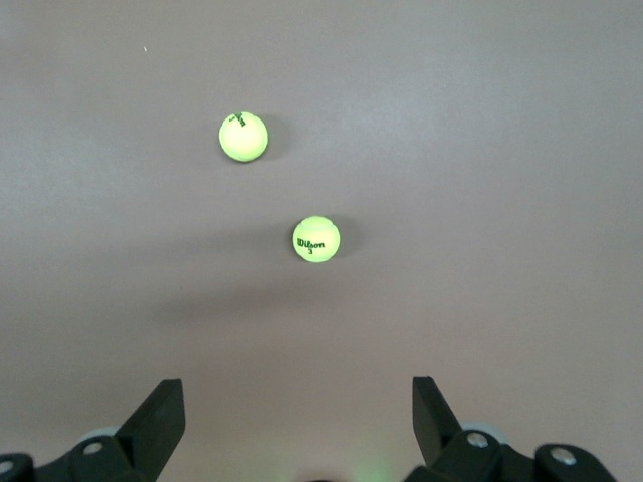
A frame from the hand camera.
### I want to know the distance between the gripper fingertips and the yellow-green tennis ball at (242,133).
42.8 cm

